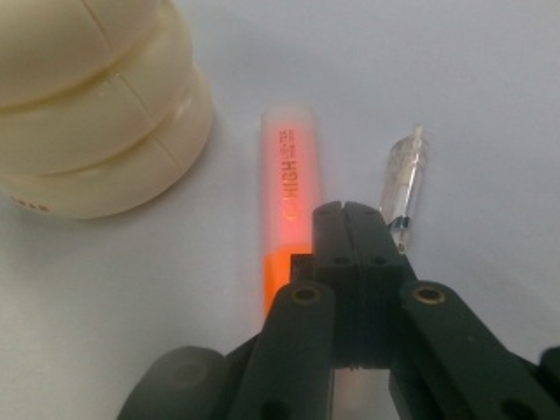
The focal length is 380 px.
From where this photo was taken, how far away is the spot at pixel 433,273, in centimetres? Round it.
14
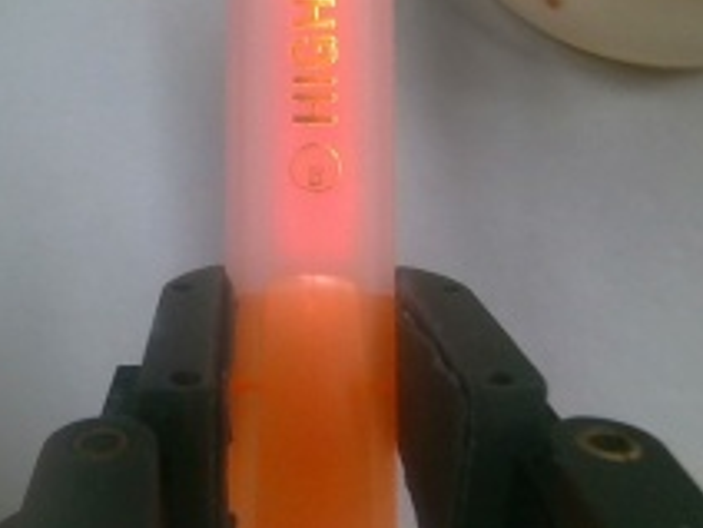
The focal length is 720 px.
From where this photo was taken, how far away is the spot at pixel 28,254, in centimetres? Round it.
15
